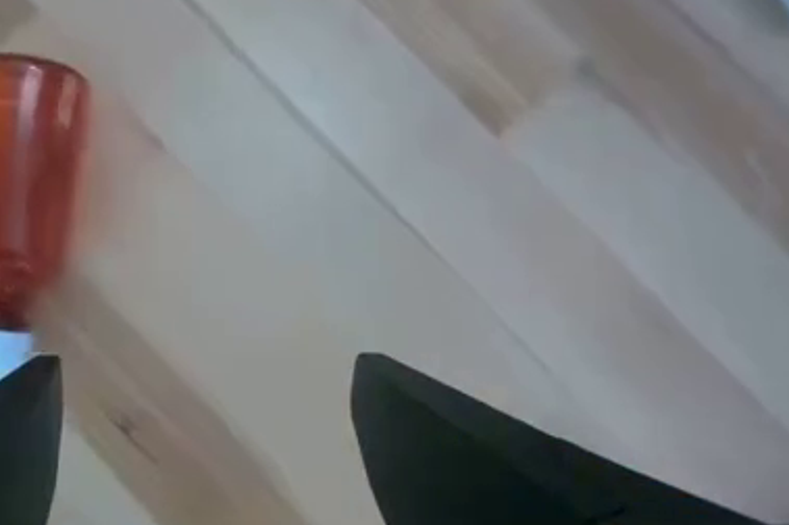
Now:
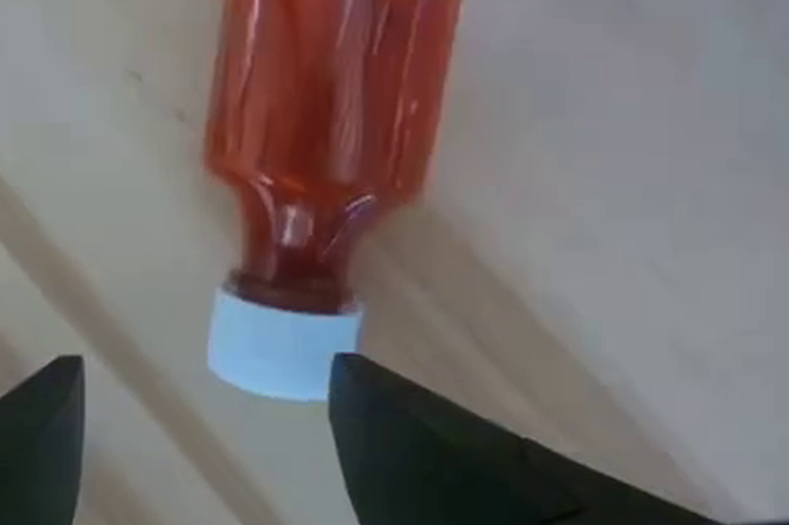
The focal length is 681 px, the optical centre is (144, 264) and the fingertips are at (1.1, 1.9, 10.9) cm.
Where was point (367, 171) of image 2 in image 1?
[29, 246]
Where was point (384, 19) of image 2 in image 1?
[39, 160]
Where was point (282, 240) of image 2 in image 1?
out of view
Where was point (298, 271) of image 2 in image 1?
out of view
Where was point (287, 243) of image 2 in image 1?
out of view
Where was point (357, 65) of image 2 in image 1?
[23, 183]
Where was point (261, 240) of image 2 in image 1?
out of view
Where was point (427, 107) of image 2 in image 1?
[64, 211]
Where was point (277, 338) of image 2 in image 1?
out of view
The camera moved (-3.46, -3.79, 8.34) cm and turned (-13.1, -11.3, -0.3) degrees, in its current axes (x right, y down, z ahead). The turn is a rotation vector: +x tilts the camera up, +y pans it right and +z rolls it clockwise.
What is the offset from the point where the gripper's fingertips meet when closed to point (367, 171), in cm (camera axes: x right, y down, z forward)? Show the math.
Same point in image 1: (29, 246)
Lens distortion: small
Corrected for the turn = (29, 246) rotated by (13.1, 11.3, 0.3) degrees = (164, 87)
Shift in x = 164 - 367 = -203 px
Pixels from centre = 164 - 144 = 20 px
Depth = (focal length * move right - pixels from centre * move ahead) / shift = (681 * (-3.46) - 20 * 8.34) / (-203) = (-2356.26 - 166.8) / (-203) = -2523.06 / (-203) = 12.4 cm
Right of the camera = (x - centre x) * depth / focal length = (367 - 144) * 12.4 / 681 = 4.1 cm
Down from the camera = (y - centre y) * depth / focal length = (171 - 264) * 12.4 / 681 = -1.7 cm
Offset = (right, down, depth) - fingertips = (4.1, -1.7, 12.4) - (1.1, 1.9, 10.9) = (3.0, -3.6, 1.5) cm
Between the fingers? no
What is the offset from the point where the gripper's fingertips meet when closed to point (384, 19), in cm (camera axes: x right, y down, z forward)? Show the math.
Same point in image 1: (39, 160)
Lens distortion: small
Corrected for the turn = (39, 160) rotated by (13.1, 11.3, 0.3) degrees = (173, -7)
Shift in x = 173 - 384 = -211 px
Pixels from centre = 173 - 144 = 29 px
Depth = (focal length * move right - pixels from centre * move ahead) / shift = (681 * (-3.46) - 29 * 8.34) / (-211) = (-2356.26 - 241.86) / (-211) = -2598.12 / (-211) = 12.3 cm
Right of the camera = (x - centre x) * depth / focal length = (384 - 144) * 12.3 / 681 = 4.3 cm
Down from the camera = (y - centre y) * depth / focal length = (19 - 264) * 12.3 / 681 = -4.4 cm
Offset = (right, down, depth) - fingertips = (4.3, -4.4, 12.3) - (1.1, 1.9, 10.9) = (3.2, -6.3, 1.4) cm
Between the fingers? no
